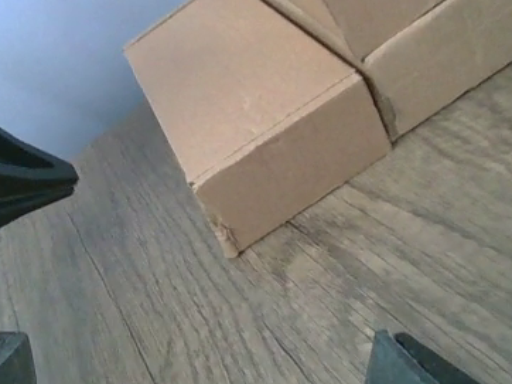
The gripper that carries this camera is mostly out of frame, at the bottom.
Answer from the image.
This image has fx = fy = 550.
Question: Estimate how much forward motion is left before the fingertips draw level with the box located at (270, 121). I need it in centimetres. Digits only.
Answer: 16.6

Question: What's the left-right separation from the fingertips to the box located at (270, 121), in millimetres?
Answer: 33 right

